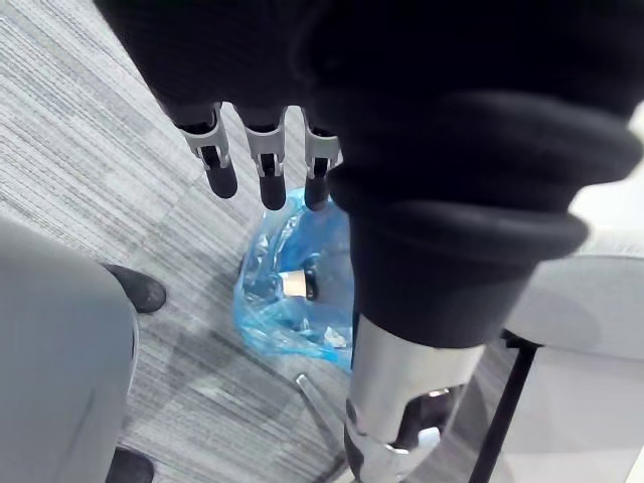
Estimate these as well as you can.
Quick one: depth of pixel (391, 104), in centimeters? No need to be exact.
I'd say 5 cm.
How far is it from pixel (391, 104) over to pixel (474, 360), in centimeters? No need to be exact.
It comes to 6 cm.
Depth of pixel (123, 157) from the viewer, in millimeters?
It's roughly 515 mm from the lens.
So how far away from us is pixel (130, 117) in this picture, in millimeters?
I'd estimate 519 mm.
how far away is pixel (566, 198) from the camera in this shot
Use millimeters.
Around 51 mm.
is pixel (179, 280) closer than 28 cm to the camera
no
